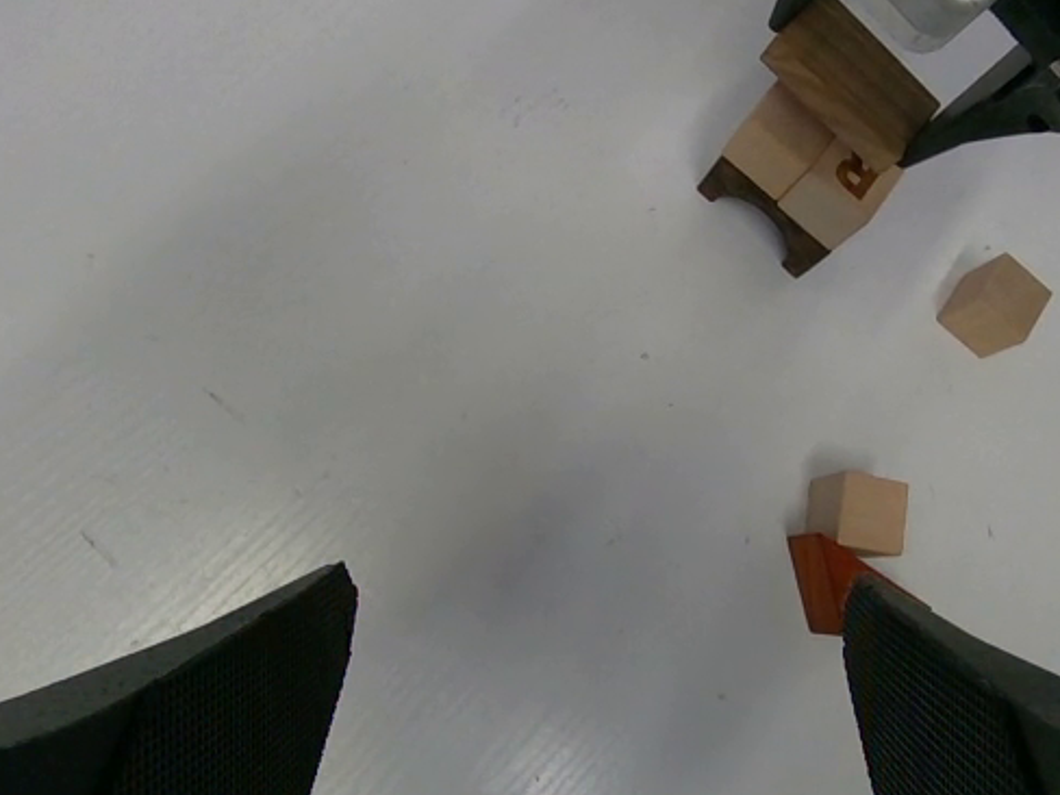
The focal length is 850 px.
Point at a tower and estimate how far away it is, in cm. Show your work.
Position in the image: (815, 155)
Edge pixels: (767, 93), (885, 202)
Size in pixels = √((885 − 767)² + (202 − 93)²) = 161 px
Actual size ≈ 6.0 cm
Distance = focal length × actual size / size in pixels = 850 × 6.0 / 161 = 31.7 cm
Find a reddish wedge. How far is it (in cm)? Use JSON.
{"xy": [819, 583], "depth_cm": 34.2}
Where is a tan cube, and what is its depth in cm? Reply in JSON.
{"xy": [859, 511], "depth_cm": 33.7}
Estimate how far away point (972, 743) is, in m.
0.092
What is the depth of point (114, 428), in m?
0.295
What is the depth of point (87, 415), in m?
0.293
